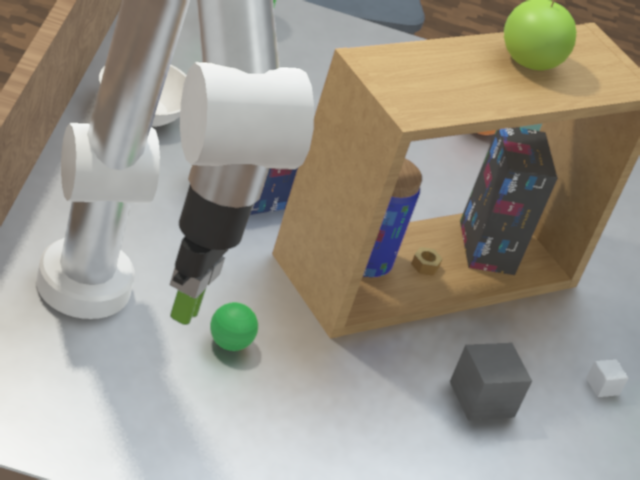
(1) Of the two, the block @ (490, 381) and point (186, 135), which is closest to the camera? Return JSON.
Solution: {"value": "point (186, 135)"}
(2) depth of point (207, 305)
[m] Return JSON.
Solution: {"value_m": 1.88}
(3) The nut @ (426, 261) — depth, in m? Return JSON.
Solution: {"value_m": 1.99}
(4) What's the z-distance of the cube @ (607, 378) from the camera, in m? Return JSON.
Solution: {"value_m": 1.91}
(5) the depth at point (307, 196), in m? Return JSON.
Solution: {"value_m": 1.88}
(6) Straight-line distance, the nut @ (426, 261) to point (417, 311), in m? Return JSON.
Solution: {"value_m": 0.08}
